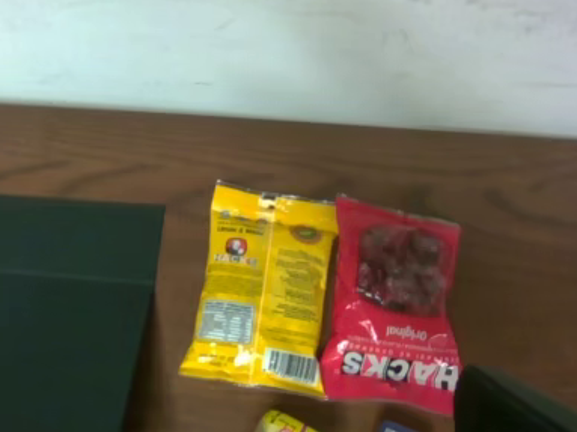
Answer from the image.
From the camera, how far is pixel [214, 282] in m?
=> 0.396 m
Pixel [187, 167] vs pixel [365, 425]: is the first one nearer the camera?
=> No
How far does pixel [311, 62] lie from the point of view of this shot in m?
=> 0.472 m
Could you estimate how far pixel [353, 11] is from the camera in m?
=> 0.426 m
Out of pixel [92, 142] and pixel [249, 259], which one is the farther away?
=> Pixel [92, 142]
